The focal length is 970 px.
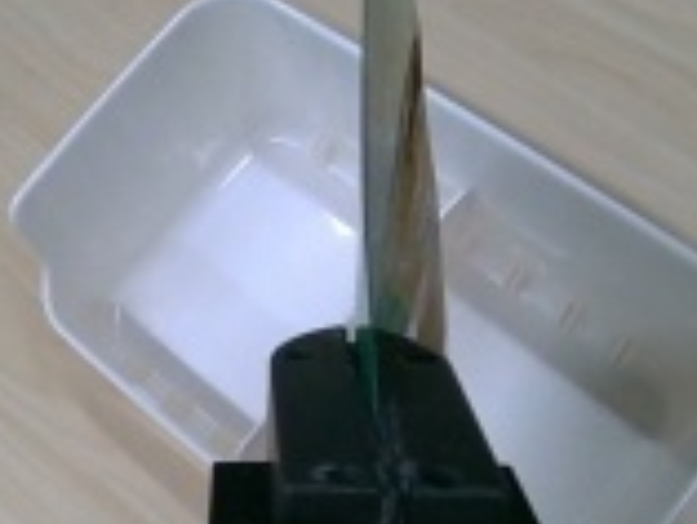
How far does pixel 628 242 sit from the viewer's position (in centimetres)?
31.3

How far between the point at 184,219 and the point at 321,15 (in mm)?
118

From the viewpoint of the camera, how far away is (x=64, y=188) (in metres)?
0.351

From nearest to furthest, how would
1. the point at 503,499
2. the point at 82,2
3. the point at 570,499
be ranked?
1. the point at 503,499
2. the point at 570,499
3. the point at 82,2

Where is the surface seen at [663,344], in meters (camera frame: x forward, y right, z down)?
(0.345, 0.108, 0.029)

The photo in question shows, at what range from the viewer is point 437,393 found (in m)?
0.105

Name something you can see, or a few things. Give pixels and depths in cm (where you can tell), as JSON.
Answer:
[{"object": "tub", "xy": [201, 246], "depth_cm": 41.7}, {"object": "packet", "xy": [392, 135]}]

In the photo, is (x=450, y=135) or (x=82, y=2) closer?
(x=450, y=135)

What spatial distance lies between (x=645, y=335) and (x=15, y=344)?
25.9 centimetres

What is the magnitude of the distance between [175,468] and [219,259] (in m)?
0.091

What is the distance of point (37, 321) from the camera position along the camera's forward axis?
16.40 inches

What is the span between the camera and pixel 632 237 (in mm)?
308

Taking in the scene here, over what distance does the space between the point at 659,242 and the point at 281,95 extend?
0.566 ft

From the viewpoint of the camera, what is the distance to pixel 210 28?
1.200ft

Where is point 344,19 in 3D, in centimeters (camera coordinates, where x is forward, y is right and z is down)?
(45.4, -0.3, -11.0)

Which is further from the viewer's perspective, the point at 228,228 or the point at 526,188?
the point at 228,228

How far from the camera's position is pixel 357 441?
9.0 centimetres

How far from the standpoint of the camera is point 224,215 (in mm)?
421
